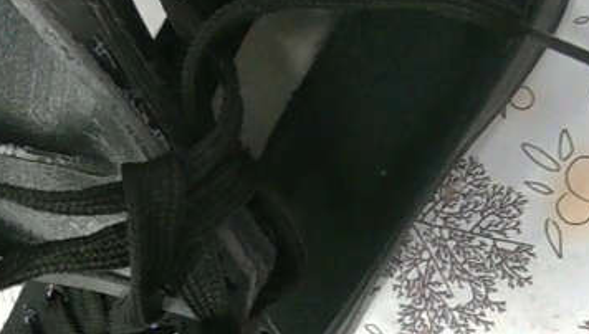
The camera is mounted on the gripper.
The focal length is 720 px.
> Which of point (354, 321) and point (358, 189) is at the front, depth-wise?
point (358, 189)
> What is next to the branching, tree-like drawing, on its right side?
A flower-like drawing with outlined petals and a pale orange patch is to the right of it.
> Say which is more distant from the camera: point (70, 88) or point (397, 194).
point (397, 194)
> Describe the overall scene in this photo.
This is a close view of dark, laced footwear with a knot of thick woven laces and some worn-looking grey material at the left. A large, smooth dark area fills much of the middle and upper right. The item rests on a light surface printed with plant-like drawings, which shows mainly along the right side.
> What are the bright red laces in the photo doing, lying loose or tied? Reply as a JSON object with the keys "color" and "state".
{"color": "black, not bright red", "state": "tied in a knot"}
